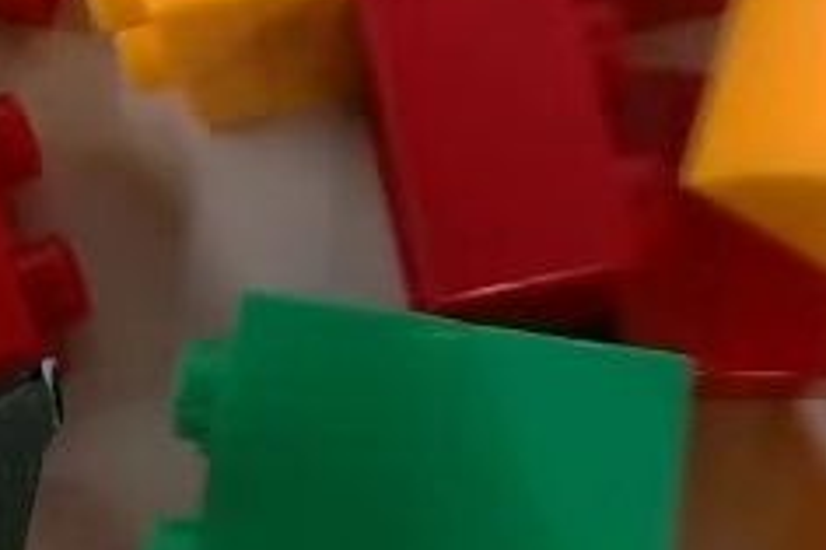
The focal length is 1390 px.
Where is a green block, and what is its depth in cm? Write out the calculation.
Location: (439, 495)
Endpoints: (208, 482), (672, 548)
Size in pixels = √((672 - 208)² + (548 - 482)²) = 469 px
Physical size ≈ 3.5 cm
Distance from the camera = focal length · physical size / size in pixels = 1390 · 3.5 / 469 = 10.4 cm
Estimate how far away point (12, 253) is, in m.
0.118
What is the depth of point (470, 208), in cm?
11.3
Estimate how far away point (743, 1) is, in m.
0.113
